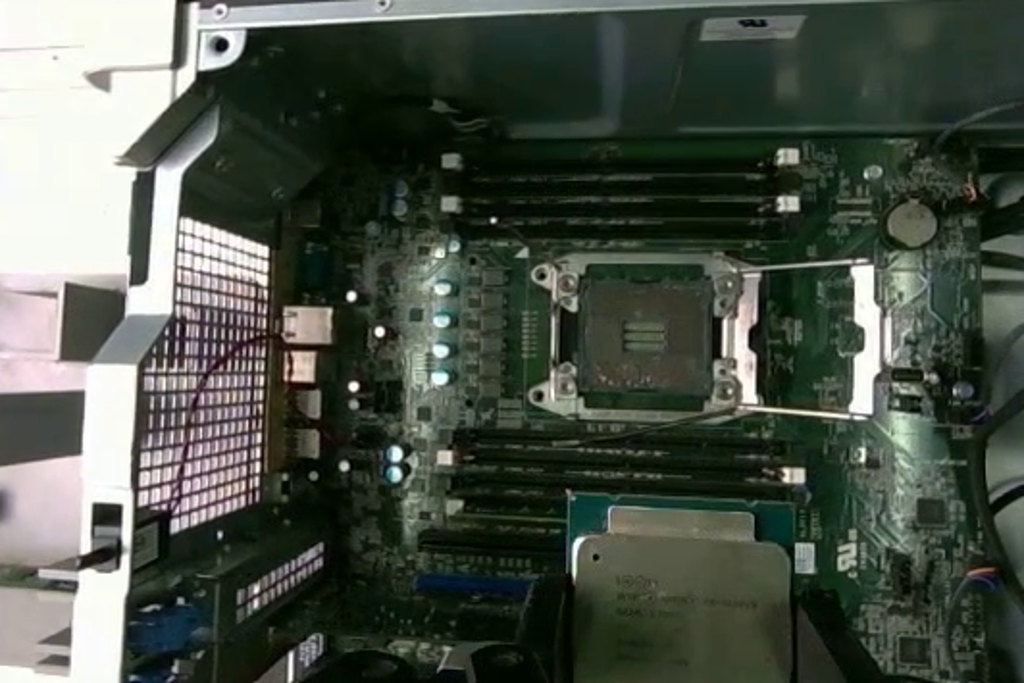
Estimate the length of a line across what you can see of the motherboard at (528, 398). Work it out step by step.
Actual size: about 28.7 cm
Edge pixels: (285, 392), (979, 411)
Size in the image = sqrt((979 - 285)^2 + (411 - 392)^2) = 694 px
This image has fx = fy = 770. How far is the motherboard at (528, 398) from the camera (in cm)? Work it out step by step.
Distance from the camera = focal length * actual size / size in the image = 770 * 28.7 / 694 = 31.8 cm
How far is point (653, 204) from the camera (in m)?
0.332
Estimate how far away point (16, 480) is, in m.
0.386
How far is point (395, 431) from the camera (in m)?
0.343
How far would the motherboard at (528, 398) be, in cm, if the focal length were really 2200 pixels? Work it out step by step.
Distance from the camera = focal length * actual size / size in the image = 2200 * 28.7 / 694 = 91.0 cm
